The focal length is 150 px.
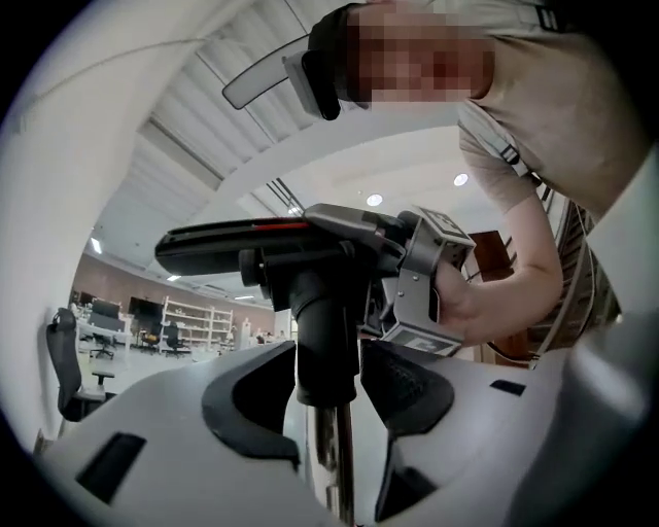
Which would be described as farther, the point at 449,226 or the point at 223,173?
the point at 223,173

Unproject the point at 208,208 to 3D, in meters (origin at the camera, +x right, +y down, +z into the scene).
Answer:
(-1.714, -0.823, 1.815)

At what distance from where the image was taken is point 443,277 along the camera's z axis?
11.9cm

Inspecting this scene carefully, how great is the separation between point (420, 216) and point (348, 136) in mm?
1380

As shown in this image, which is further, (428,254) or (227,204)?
(227,204)

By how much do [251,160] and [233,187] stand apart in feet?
1.24

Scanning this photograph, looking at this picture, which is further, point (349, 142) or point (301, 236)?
point (349, 142)

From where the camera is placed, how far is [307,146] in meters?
1.18

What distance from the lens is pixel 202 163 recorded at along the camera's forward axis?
1272 mm

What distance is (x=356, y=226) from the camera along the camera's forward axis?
0.467 ft

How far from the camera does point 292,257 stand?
0.428 ft

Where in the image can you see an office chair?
[60, 360]

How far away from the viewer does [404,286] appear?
12.1cm

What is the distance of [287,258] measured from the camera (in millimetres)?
129

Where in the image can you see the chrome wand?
[336,469]

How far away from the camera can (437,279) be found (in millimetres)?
123

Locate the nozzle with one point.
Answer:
[257,239]

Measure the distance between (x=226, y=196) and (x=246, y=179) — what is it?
35.1 centimetres

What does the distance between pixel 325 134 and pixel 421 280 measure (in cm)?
152.2

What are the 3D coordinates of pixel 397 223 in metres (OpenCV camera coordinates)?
(0.072, -0.044, 0.152)
